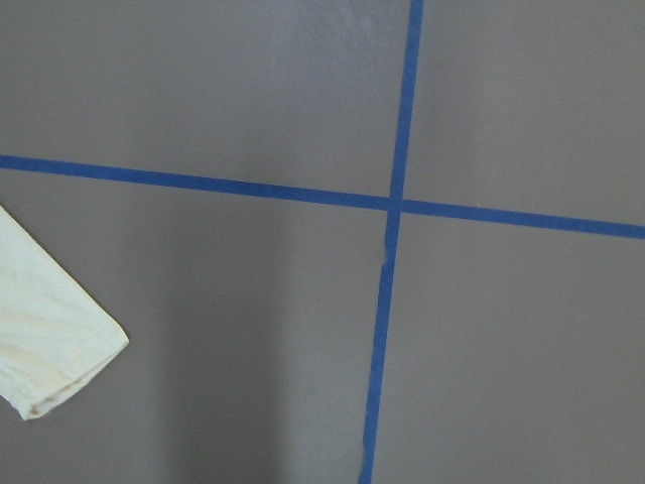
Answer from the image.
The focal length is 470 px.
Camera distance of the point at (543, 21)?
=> Looks like 13.8 inches.
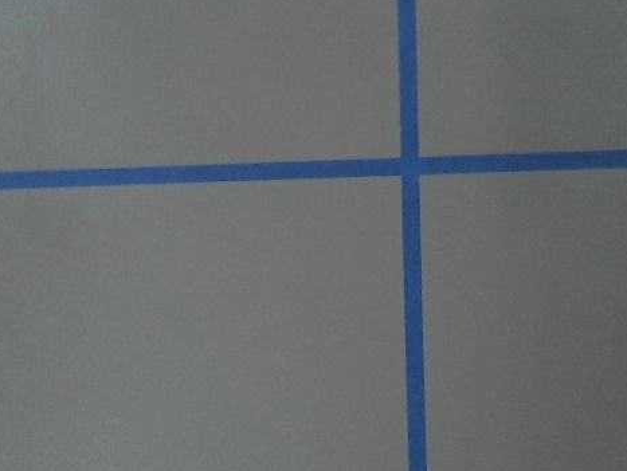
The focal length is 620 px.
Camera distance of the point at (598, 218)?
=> Looks like 13.7 inches.
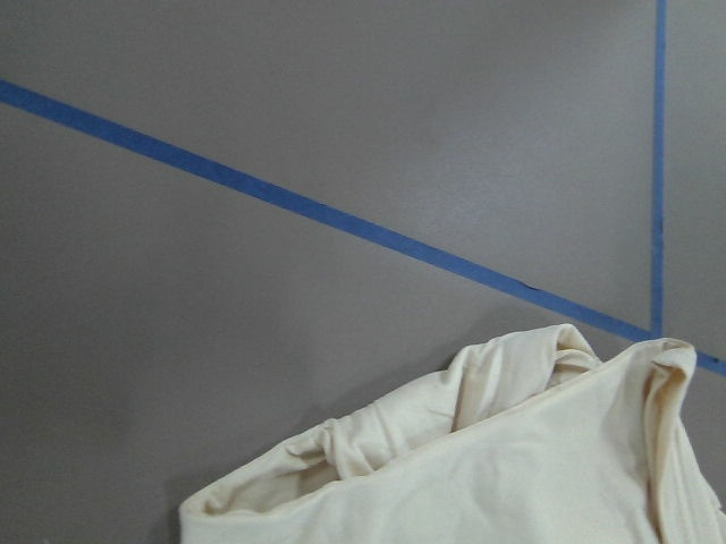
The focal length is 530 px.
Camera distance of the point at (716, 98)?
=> Looks like 16.2 inches.
